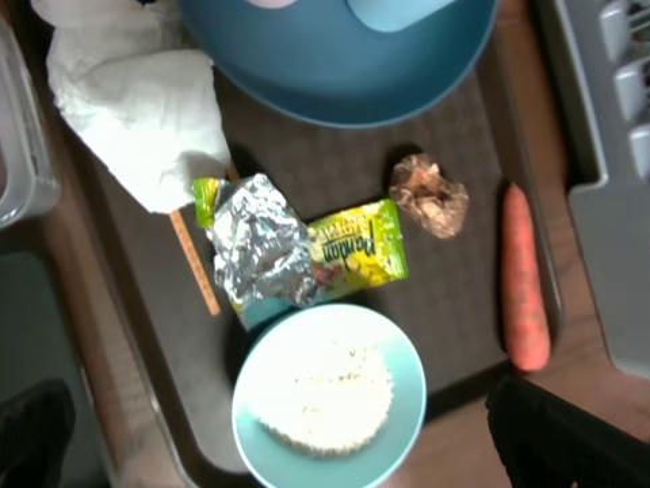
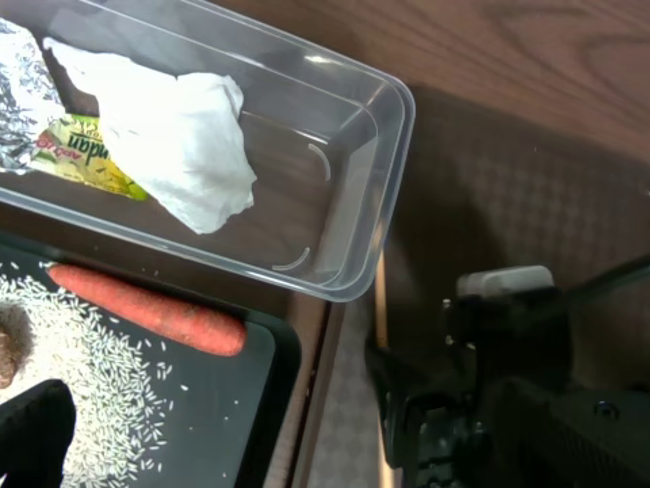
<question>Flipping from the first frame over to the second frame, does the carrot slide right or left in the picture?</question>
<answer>Left</answer>
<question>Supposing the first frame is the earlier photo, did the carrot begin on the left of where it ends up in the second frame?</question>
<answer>No</answer>
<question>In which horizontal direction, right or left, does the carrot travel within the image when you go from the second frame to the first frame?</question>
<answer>Right</answer>
